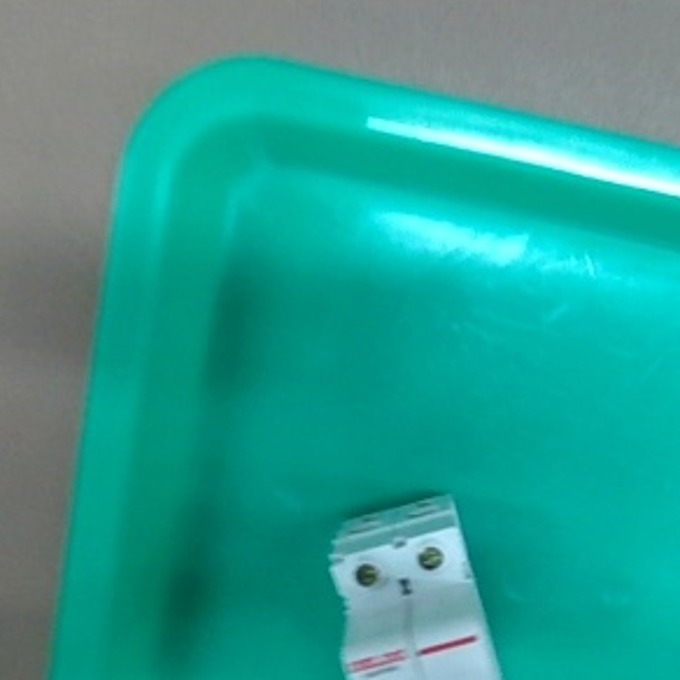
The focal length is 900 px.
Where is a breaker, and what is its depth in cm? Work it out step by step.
Position in the image: (422, 655)
Endpoints: (345, 675), (489, 636)
Size in the image = sqrt((489 - 345)**2 + (675 - 636)**2) = 149 px
Actual size ~ 3.7 cm
Distance = focal length * actual size / size in the image = 900 * 3.7 / 149 = 22.3 cm
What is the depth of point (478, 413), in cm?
27.4
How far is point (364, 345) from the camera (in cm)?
27.0
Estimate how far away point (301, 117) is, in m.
0.23
